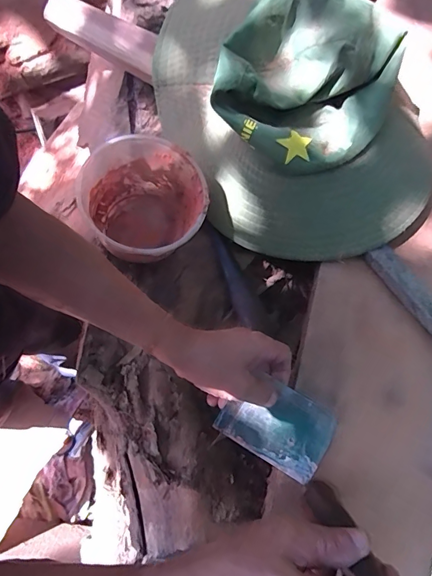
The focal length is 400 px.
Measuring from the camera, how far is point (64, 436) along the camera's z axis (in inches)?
46.59

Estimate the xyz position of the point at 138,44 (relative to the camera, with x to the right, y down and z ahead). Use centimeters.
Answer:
(-9.2, -28.4, 47.7)

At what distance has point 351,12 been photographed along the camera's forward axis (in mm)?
409

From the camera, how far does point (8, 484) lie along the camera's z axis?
3.602 feet

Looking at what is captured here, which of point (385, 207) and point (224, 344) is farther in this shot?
point (385, 207)

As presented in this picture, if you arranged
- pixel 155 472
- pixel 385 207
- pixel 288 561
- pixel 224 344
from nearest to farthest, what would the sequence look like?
pixel 288 561 < pixel 224 344 < pixel 385 207 < pixel 155 472

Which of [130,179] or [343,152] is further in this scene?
[130,179]

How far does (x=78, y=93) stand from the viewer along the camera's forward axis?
4.480ft

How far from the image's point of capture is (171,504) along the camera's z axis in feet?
1.582

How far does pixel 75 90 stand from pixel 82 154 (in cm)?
41.1

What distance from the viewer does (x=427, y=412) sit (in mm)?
437

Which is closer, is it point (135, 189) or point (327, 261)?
point (327, 261)

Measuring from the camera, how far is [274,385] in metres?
0.422

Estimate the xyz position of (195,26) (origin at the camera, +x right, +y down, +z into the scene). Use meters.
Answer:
(-0.023, -0.282, 0.447)

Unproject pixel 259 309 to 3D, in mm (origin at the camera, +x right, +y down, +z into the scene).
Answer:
(56, 28, 524)

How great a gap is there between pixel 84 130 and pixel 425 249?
0.489m

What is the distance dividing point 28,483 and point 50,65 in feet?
4.306

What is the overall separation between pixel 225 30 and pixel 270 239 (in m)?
0.221

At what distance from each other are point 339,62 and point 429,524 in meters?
0.462

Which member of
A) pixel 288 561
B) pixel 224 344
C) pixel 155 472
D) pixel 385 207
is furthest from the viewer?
pixel 155 472

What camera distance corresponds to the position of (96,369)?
49.4cm

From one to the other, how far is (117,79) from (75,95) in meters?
0.973

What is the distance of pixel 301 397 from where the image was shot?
1.396 ft
